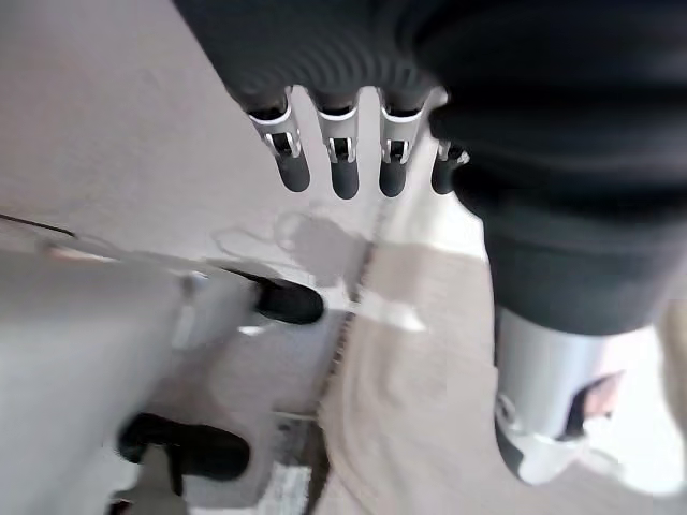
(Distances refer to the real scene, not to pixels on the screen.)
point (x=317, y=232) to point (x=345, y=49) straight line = 0.545 m
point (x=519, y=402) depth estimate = 0.083 m
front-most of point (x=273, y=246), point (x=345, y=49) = point (x=345, y=49)
